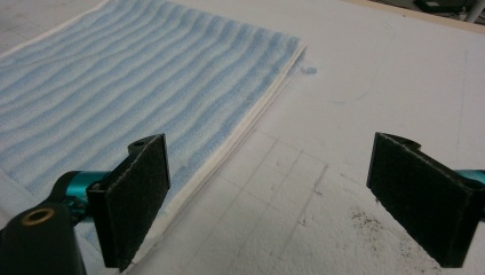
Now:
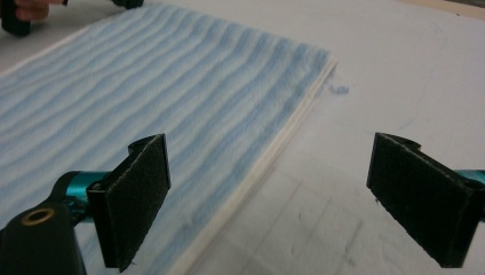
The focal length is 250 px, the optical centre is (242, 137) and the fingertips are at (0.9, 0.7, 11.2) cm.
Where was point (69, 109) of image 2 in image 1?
[69, 85]
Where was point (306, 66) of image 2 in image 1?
[281, 50]
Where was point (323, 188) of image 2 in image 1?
[296, 142]
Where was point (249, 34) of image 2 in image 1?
[232, 25]
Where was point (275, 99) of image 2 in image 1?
[255, 76]
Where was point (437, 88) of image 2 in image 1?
[387, 70]
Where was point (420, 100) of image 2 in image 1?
[373, 78]
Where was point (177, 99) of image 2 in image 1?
[170, 76]
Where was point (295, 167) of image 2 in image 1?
[273, 127]
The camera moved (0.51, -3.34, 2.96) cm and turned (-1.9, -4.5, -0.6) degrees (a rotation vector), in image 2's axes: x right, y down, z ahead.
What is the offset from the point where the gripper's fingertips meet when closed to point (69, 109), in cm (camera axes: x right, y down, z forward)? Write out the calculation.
Match in image 1: (69, 85)
Lens distortion: small
With the camera's turn undone = (69, 85) rotated by (1.9, 4.5, 0.6) degrees = (96, 77)
Disparity in y = 77 - 109 = -32 px
Pixels from centre = 77 - 137 = -60 px
Depth = (focal length * move down - pixels from centre * move ahead) / disparity = (250 * (-3.34) - (-60) * 2.96) / (-32) = (-835 - (-177.6)) / (-32) = -657.4 / (-32) = 20.5 cm
Right of the camera ≈ -14.4 cm
Down from the camera ≈ -2.3 cm
Offset = (right, down, depth) - fingertips = (-14.4, -2.3, 20.5) - (0.9, 0.7, 11.2) = (-15.3, -3.0, 9.3) cm
Between the fingers? no
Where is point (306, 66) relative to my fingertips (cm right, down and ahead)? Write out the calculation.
Match in image 1: (281, 50)
Lens distortion: small
With the camera's turn undone = (281, 50) rotated by (1.9, 4.5, 0.6) degrees = (303, 40)
Disparity in y = 40 - 66 = -26 px
Pixels from centre = 40 - 137 = -97 px
Depth = (focal length * move down - pixels from centre * move ahead) / disparity = (250 * (-3.34) - (-97) * 2.96) / (-26) = (-835 - (-287.12)) / (-26) = -547.88 / (-26) = 21.1 cm
Right of the camera = (x - centre x) * depth / focal length = (306 - 242) * 21.1 / 250 = 5.4 cm
Down from the camera = (y - centre y) * depth / focal length = (66 - 137) * 21.1 / 250 = -6.0 cm
Offset = (right, down, depth) - fingertips = (5.4, -6.0, 21.1) - (0.9, 0.7, 11.2) = (4.5, -6.7, 9.9) cm
Between the fingers? no
